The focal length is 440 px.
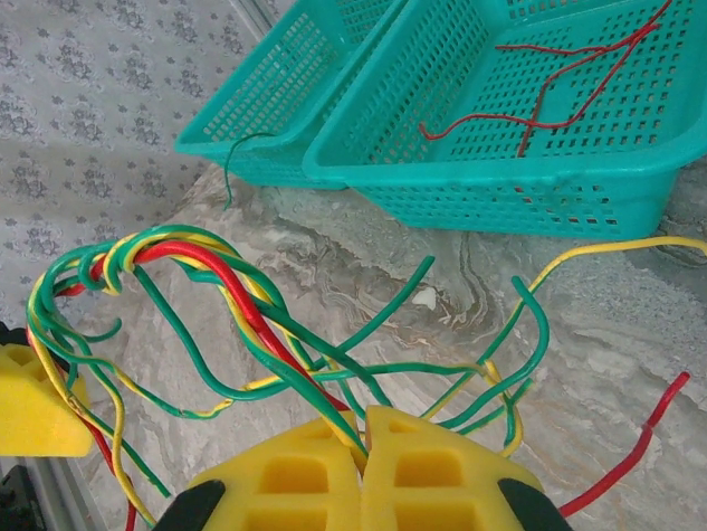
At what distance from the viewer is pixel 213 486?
0.063 metres

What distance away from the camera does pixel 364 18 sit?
63.4 cm

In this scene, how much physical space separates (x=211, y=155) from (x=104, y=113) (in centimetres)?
28.3

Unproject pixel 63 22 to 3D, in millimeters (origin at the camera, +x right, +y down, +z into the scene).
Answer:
(-409, -341, 611)

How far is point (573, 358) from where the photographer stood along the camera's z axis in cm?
25.5

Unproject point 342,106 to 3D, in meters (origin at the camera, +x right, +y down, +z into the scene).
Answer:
(-0.009, -0.132, 0.362)

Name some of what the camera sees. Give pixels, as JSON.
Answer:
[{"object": "teal baskets", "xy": [534, 188]}, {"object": "strands", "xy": [232, 294]}]

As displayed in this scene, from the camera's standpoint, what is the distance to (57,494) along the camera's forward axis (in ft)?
1.443

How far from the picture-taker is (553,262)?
0.297 metres

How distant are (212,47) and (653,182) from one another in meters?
0.755

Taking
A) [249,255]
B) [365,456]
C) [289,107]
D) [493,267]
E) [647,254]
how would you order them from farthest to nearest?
[289,107] > [249,255] > [493,267] > [647,254] > [365,456]

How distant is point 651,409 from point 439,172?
16.7cm

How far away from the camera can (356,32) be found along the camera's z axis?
66.3 centimetres

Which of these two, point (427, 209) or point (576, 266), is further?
point (427, 209)

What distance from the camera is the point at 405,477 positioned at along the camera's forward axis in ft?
0.243

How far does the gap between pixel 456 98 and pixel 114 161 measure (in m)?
0.542

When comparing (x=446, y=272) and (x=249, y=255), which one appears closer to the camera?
(x=446, y=272)

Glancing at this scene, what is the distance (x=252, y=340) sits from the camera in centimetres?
9.2
